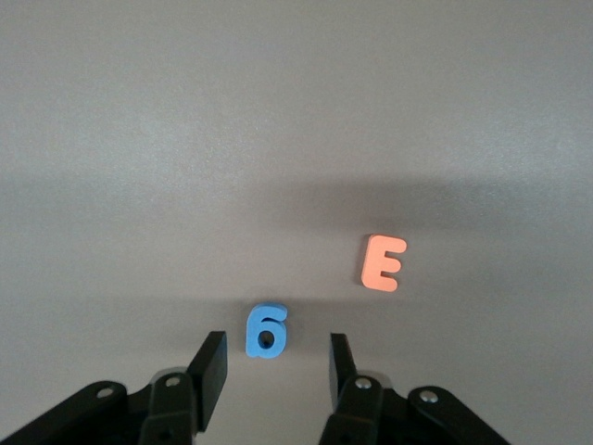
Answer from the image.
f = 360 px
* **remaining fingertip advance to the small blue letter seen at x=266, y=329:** 0.049 metres
